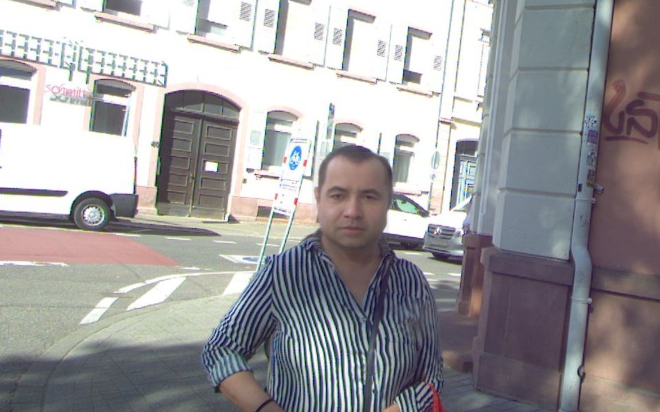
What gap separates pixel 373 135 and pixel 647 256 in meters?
19.9

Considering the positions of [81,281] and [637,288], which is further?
[81,281]

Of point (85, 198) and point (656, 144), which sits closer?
point (656, 144)

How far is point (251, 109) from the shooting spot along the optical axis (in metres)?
21.8

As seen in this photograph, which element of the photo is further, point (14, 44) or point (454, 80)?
point (454, 80)

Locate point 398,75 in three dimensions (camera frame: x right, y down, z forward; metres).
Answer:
(2.44, -4.38, 23.89)

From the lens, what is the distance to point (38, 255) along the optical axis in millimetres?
10722

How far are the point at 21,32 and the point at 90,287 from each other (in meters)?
12.5

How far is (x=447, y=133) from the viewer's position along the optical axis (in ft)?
81.7

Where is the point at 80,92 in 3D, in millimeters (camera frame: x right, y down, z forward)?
(-6380, -2872, 19708)

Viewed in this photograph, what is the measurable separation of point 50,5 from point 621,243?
1836 centimetres

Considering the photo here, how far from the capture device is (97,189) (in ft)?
49.1

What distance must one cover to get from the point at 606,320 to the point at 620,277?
0.91ft

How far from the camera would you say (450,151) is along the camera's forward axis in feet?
82.4

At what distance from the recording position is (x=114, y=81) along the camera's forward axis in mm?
20145

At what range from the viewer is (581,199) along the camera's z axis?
13.5ft

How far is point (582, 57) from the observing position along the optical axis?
166 inches

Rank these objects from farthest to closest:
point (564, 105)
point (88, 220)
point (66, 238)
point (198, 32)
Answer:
point (198, 32)
point (88, 220)
point (66, 238)
point (564, 105)

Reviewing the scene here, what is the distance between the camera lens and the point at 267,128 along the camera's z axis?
2225 centimetres

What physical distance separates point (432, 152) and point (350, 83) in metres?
3.93

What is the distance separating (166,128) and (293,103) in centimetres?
388

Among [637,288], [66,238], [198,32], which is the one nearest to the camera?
[637,288]

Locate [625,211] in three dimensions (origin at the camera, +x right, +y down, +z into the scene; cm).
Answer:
(184, 4, 402)
